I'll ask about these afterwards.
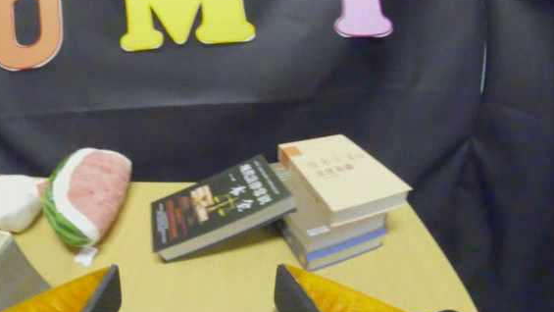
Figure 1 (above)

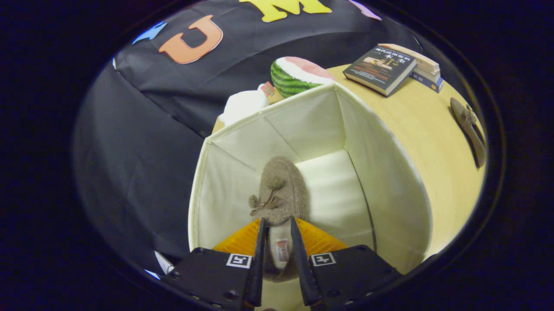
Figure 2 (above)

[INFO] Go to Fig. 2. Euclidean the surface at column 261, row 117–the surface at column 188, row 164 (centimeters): 79.2
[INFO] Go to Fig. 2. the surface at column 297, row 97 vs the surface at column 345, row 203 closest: surface at column 297, row 97
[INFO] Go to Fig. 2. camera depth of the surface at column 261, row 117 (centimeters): 16.0
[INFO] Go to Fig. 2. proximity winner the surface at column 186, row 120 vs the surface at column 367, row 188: surface at column 367, row 188
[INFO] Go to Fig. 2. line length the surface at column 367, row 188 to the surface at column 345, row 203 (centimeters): 4.9
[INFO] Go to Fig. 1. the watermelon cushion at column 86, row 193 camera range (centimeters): 51.4
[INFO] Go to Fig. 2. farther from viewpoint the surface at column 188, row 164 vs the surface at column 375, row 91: surface at column 188, row 164
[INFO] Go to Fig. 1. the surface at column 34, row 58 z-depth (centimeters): 66.9
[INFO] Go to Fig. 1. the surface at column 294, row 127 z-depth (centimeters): 87.6
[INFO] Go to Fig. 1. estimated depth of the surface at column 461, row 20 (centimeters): 78.6
